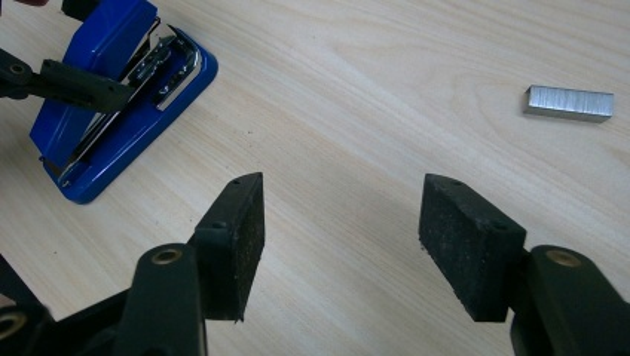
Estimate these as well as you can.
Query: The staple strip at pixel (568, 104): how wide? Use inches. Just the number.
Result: 0.6
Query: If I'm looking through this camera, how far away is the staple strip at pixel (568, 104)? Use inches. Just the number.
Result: 6.3
